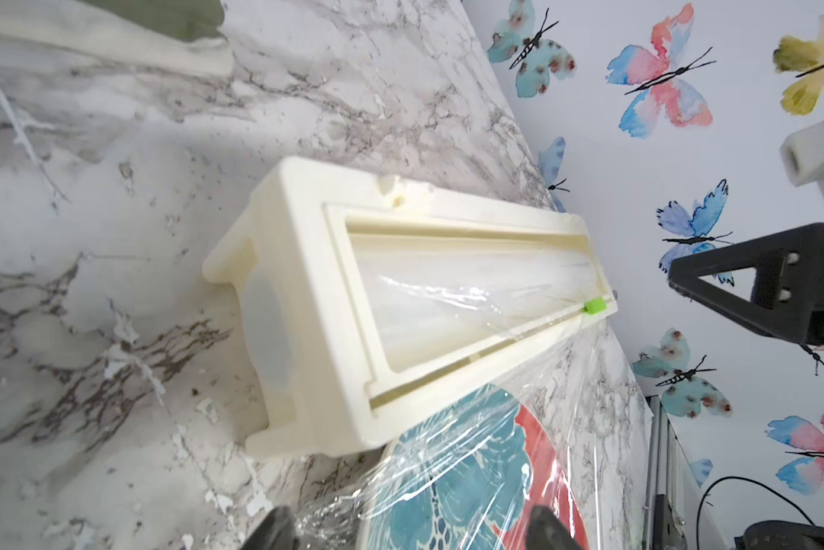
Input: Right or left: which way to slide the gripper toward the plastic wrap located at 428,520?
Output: Right!
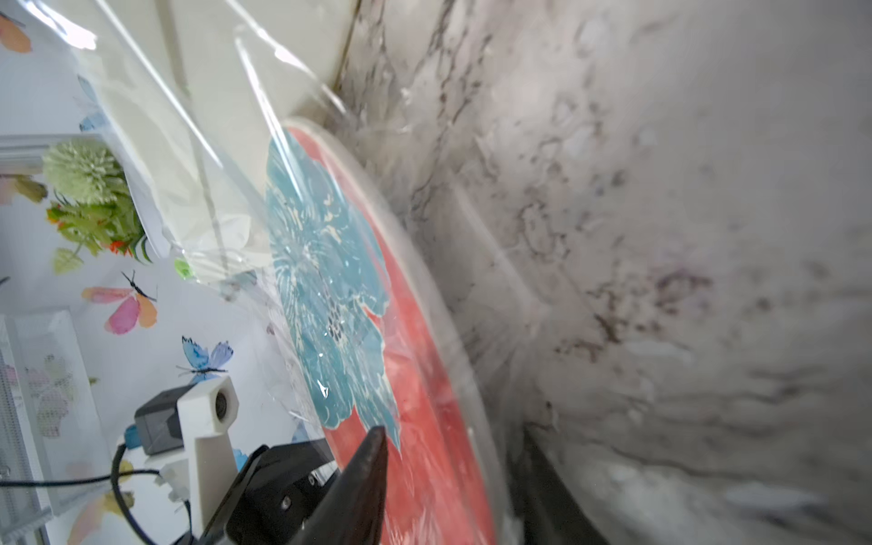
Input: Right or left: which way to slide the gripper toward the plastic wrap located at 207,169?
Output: Left!
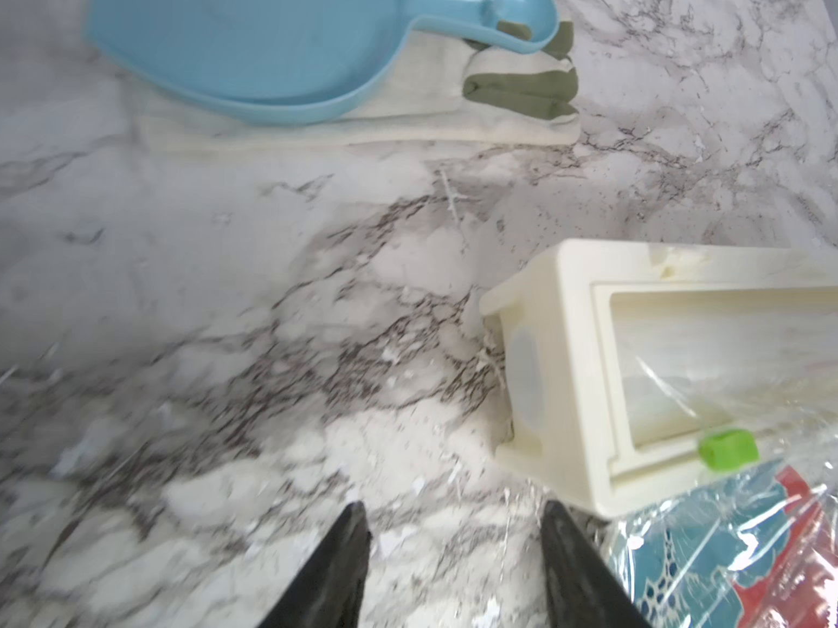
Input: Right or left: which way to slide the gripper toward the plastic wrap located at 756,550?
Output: Right!
